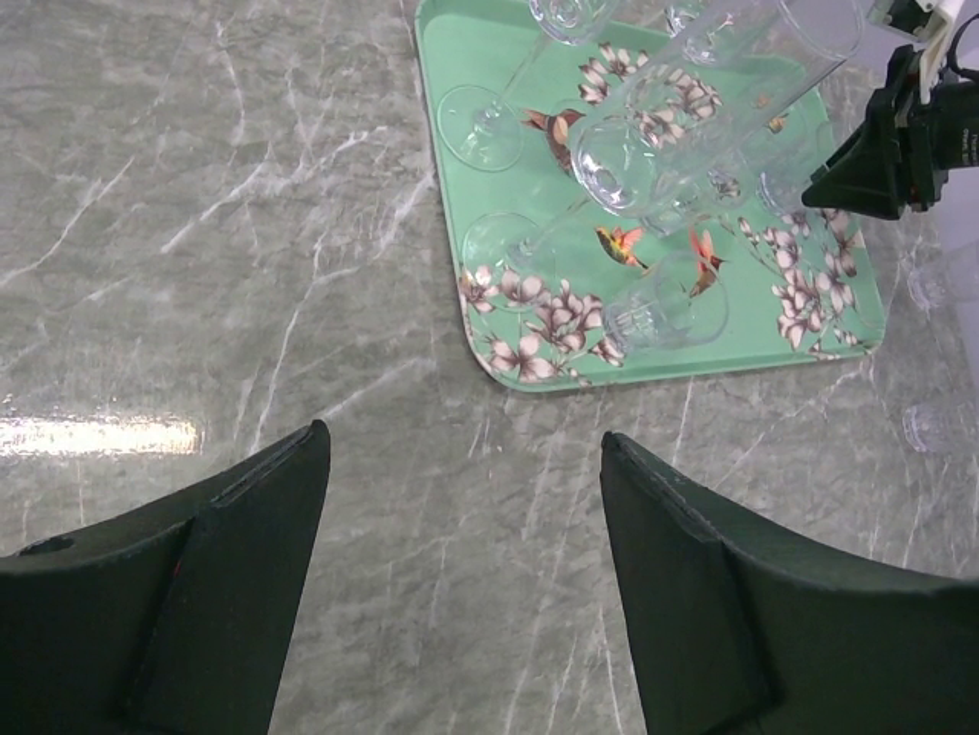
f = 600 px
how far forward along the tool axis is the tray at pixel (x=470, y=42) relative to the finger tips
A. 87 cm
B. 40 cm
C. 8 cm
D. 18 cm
B. 40 cm
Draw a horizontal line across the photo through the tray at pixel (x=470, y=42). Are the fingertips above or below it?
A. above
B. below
B. below
